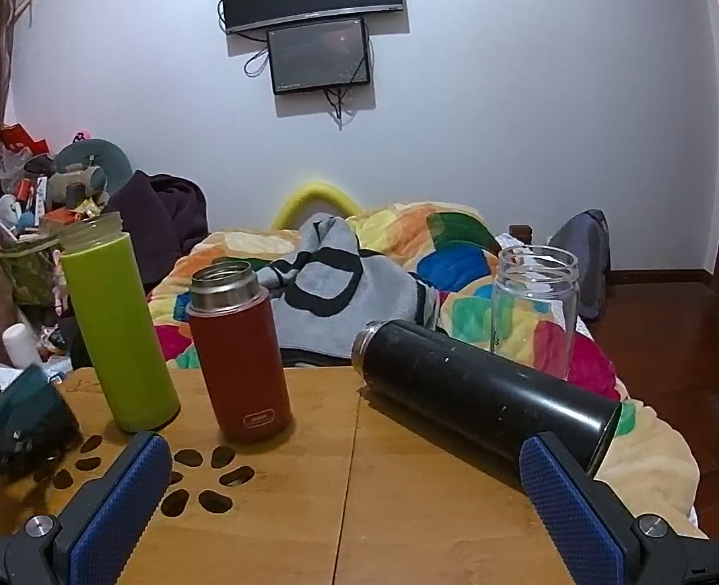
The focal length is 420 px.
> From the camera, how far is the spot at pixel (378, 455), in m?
The camera is 0.275m from the spot at pixel (378, 455).
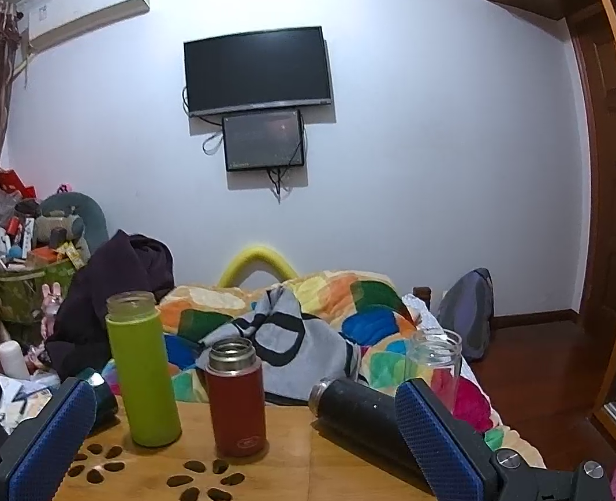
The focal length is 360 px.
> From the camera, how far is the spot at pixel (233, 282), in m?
The camera is 1.929m from the spot at pixel (233, 282).
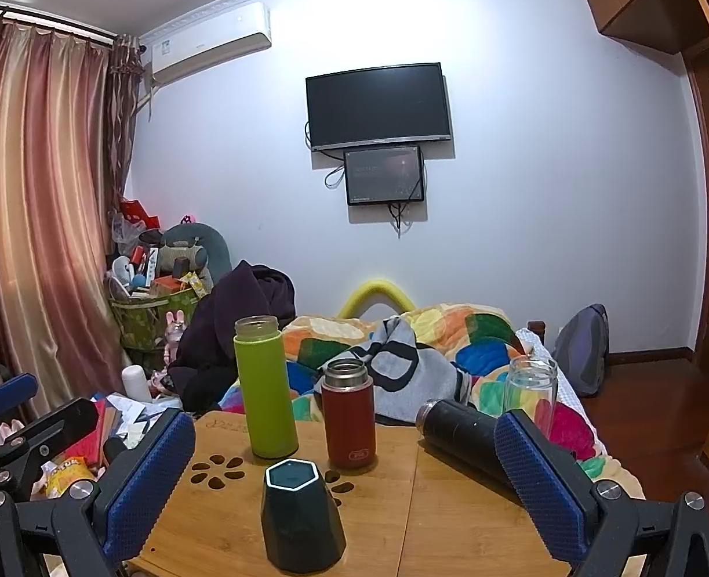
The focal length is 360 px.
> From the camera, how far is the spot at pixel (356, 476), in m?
The camera is 0.381m from the spot at pixel (356, 476).
